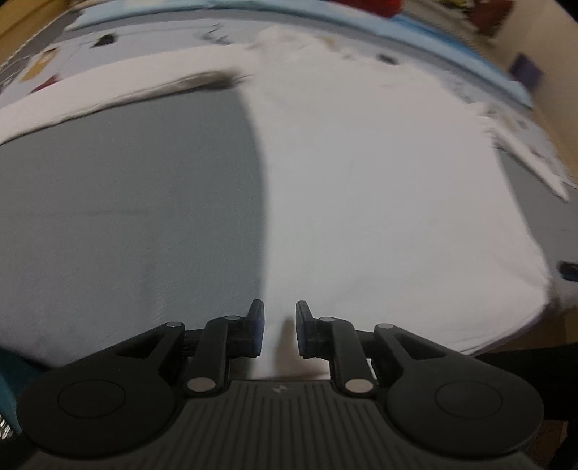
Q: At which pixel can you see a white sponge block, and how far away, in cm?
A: not found
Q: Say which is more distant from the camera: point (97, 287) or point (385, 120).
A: point (385, 120)
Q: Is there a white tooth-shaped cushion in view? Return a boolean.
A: false
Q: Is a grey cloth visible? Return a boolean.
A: true
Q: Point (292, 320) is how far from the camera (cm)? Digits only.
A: 20.5
